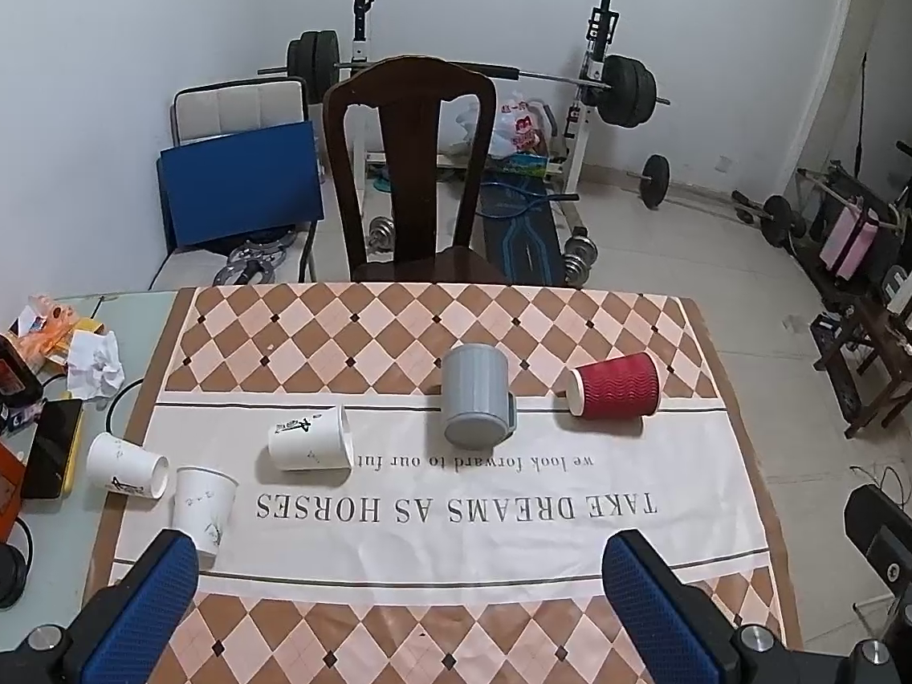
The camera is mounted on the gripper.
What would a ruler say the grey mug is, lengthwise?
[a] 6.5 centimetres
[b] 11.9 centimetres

b

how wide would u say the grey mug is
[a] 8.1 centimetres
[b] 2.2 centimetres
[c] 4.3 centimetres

a

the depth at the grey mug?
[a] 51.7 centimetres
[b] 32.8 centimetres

a

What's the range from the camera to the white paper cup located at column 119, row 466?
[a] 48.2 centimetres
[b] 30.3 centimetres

a

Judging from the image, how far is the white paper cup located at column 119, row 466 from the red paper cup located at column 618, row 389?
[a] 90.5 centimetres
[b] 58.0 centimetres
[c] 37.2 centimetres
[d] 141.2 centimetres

b

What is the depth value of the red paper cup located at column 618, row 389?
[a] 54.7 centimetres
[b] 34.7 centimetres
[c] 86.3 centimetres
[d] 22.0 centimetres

a

